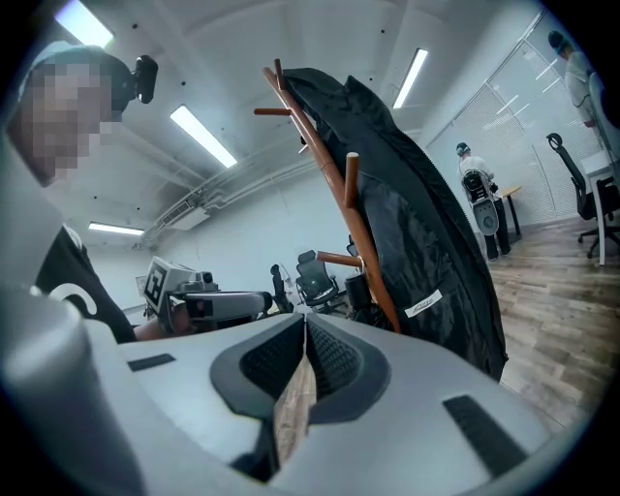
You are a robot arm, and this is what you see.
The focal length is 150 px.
Prompt: Determine whether the surface at x=430, y=188 is positioned at a distance of less than 0.4 ft from the camera.
Response: no

Prompt: what is distance of the surface at x=218, y=265 to the camera
Answer in a sentence.
Response: I'd say 10.6 ft.

Prompt: Locate a stand and estimate the distance from the camera (feet).
Response: x=334, y=194, 0.9 ft

